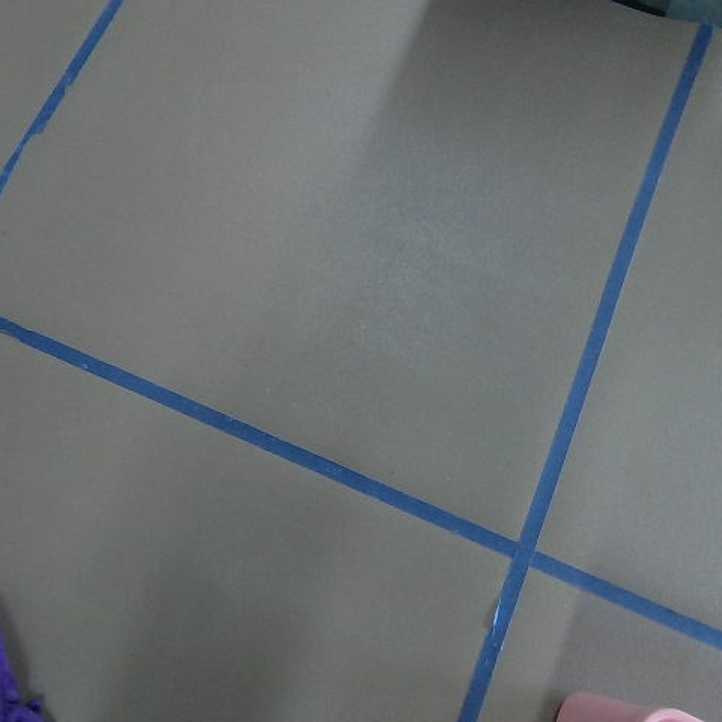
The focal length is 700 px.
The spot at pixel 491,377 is zero centimetres above the tabletop.
